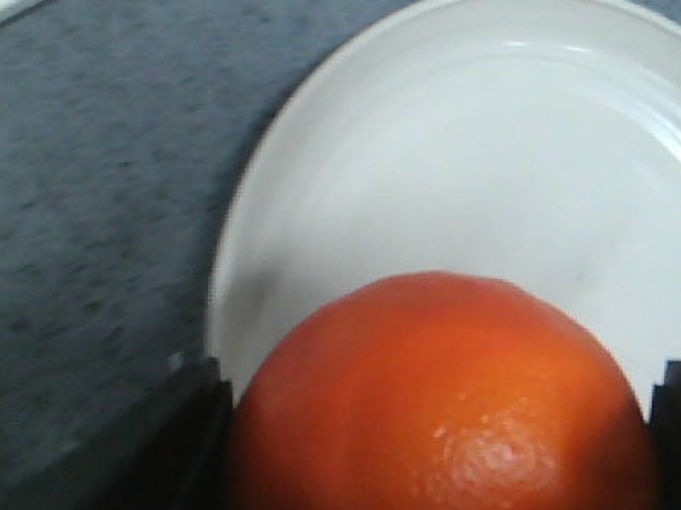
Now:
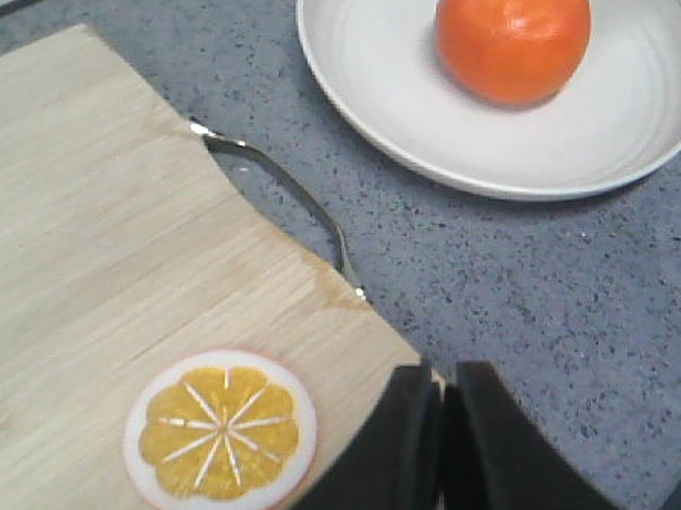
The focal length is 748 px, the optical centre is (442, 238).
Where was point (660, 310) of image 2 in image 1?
out of view
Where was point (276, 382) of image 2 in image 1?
out of view
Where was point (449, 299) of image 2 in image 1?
out of view
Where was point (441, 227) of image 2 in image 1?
out of view
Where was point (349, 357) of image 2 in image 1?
out of view
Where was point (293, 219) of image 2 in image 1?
out of view
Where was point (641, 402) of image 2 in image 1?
out of view
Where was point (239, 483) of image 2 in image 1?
out of view
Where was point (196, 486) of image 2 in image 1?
out of view
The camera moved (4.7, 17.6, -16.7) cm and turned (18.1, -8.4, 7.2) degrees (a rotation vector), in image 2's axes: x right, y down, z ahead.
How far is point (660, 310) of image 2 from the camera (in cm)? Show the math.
Same point in image 1: out of view, so can't triangulate
Estimated depth ≈ 31.5 cm
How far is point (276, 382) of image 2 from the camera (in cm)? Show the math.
Same point in image 1: out of view, so can't triangulate
Estimated depth ≈ 25.2 cm
